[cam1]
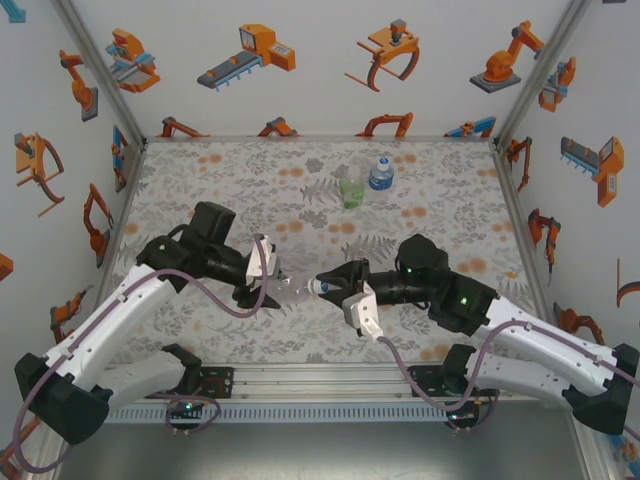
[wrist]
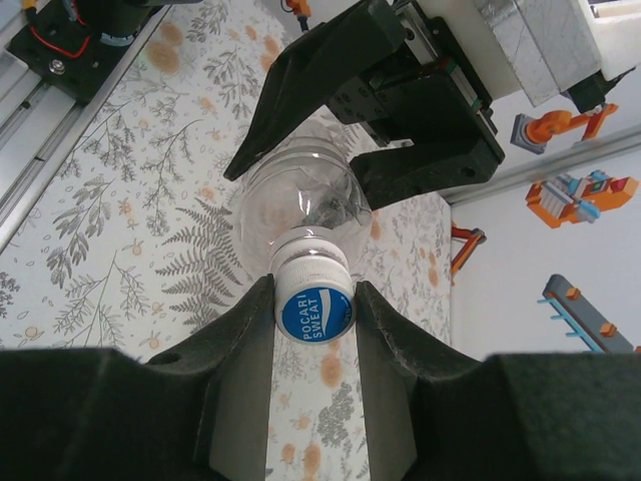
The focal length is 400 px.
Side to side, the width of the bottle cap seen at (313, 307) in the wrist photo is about 3 centimeters.
